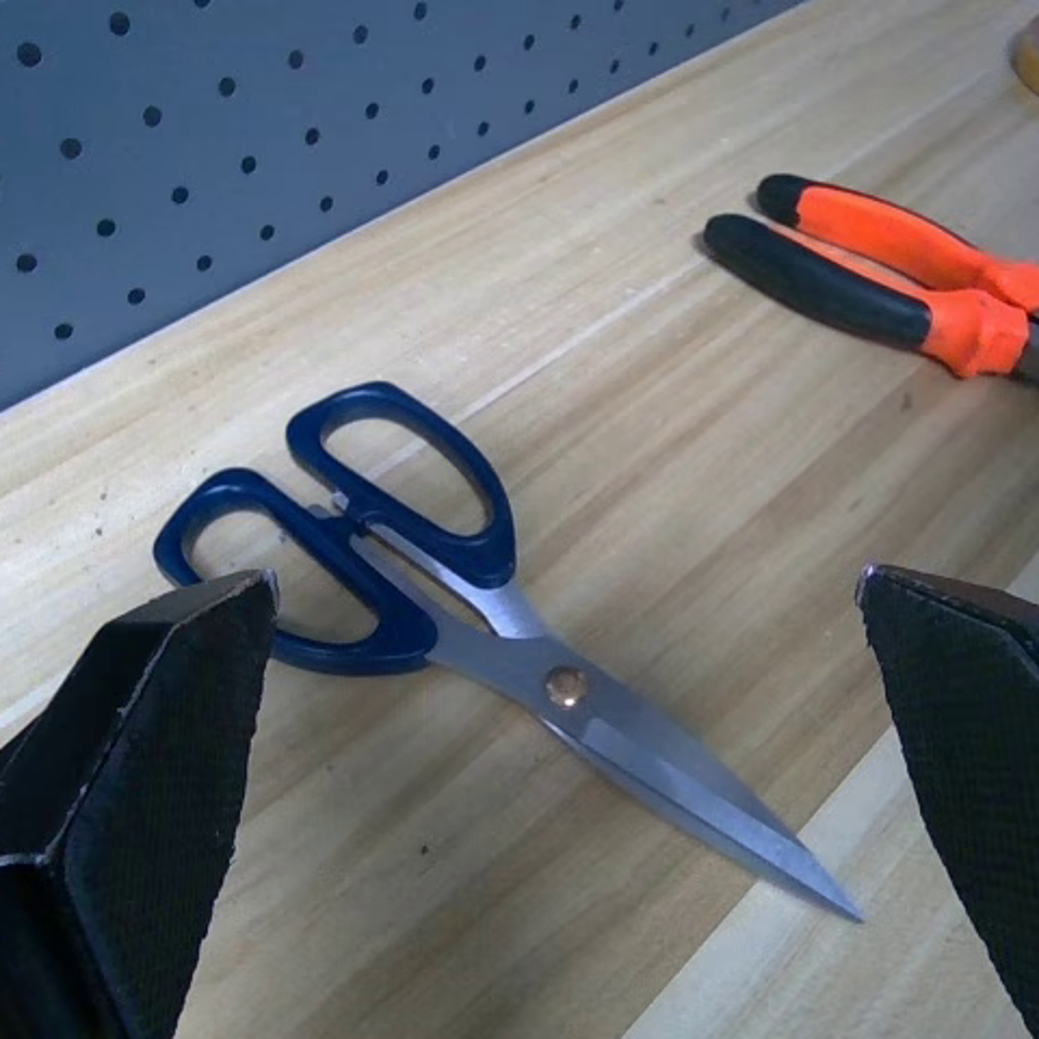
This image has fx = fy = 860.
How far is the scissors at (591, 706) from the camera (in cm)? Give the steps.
Physical span ≈ 14.8 cm
Edges: (317, 507), (845, 892)
Span in the image = sqrt((845 - 317)^2 + (892 - 507)^2) = 653 px
Distance = focal length * physical span / span in the image = 860 * 14.8 / 653 = 19.5 cm
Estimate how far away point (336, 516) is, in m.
0.221
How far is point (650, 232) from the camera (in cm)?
30.1
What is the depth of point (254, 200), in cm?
28.4
